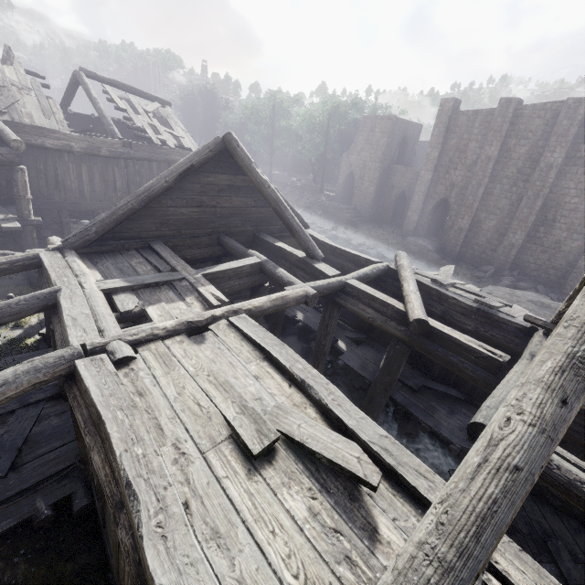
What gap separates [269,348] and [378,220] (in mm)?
33188

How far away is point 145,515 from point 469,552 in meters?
2.70

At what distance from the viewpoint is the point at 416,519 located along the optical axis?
10.3 ft

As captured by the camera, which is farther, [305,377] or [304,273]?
[304,273]

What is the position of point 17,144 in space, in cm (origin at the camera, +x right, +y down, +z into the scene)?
(-935, -503, 996)

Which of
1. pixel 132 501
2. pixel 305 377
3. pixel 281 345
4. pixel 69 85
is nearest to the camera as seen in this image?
pixel 132 501

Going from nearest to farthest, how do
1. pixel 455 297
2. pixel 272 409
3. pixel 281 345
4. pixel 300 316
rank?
pixel 272 409 → pixel 281 345 → pixel 455 297 → pixel 300 316

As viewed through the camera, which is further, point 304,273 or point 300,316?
point 300,316

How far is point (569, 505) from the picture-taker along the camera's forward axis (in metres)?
7.86

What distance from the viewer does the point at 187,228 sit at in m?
9.44

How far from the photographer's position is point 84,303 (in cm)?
545

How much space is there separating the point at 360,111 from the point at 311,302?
43048 mm

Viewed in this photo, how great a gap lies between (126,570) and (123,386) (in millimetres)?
2353

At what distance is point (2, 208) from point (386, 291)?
14.7m

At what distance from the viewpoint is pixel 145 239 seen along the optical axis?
344 inches

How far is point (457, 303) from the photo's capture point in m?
8.74

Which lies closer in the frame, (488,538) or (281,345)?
(488,538)

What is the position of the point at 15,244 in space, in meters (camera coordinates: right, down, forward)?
(-11.80, -2.05, 12.48)

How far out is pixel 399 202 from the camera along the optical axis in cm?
3588

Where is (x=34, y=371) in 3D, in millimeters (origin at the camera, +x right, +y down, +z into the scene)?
(-3521, 1078, 3988)

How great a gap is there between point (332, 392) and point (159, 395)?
244cm

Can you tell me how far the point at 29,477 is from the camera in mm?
5422

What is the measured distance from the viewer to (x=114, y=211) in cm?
773
